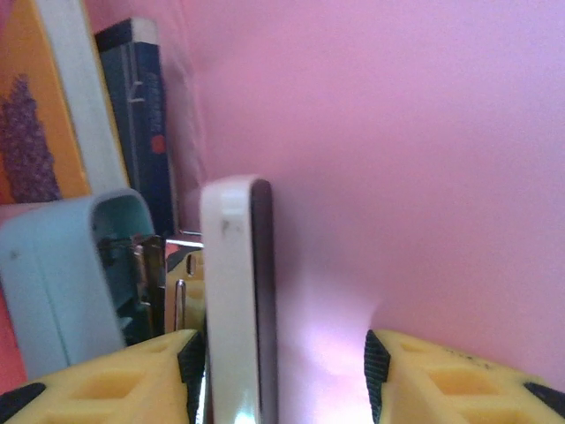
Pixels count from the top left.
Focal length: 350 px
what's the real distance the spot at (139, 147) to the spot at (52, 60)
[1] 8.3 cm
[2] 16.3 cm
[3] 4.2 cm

[3]

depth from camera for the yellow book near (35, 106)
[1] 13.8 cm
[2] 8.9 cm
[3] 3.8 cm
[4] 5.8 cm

[1]

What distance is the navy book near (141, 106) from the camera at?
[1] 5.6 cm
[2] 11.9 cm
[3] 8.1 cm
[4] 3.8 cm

[2]

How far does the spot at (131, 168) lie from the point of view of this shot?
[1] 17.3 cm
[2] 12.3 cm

[2]

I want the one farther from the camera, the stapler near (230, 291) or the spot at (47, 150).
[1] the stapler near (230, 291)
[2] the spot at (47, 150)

[2]

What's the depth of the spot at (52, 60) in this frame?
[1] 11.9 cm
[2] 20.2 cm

[1]

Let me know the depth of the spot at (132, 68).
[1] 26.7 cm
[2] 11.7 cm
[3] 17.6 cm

[2]

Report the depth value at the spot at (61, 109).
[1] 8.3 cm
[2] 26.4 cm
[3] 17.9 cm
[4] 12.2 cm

[4]

